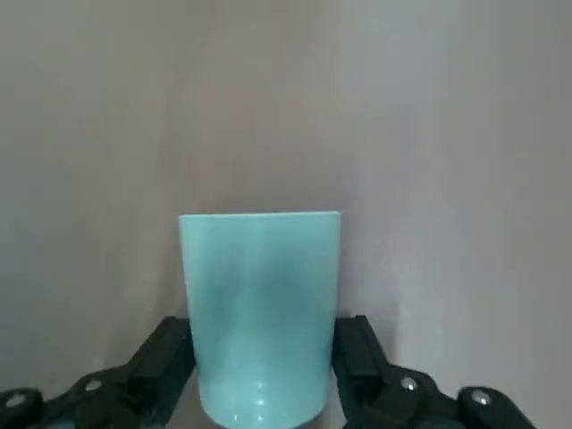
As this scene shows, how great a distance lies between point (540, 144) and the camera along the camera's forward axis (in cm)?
19.1

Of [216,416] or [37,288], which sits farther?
[37,288]

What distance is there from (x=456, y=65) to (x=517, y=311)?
0.466 feet

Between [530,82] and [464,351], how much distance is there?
156mm

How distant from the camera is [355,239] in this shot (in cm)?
18.8

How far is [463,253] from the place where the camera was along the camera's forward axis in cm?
18.3

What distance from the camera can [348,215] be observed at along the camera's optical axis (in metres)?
0.191

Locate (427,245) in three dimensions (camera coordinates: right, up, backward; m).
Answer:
(0.075, -0.015, -0.185)

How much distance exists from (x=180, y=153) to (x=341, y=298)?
0.408 feet

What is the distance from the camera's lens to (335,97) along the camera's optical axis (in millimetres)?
204

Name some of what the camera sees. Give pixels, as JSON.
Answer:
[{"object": "pale green cup", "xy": [258, 312]}]

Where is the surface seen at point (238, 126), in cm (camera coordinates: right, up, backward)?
(-3.0, 5.4, -20.5)

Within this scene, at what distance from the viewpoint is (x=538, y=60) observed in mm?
200

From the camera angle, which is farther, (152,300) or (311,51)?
(311,51)

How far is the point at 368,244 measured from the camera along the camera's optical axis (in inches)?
7.37

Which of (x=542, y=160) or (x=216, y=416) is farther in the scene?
(x=542, y=160)

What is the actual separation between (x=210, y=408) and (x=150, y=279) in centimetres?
8.7

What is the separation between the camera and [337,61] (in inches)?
8.19
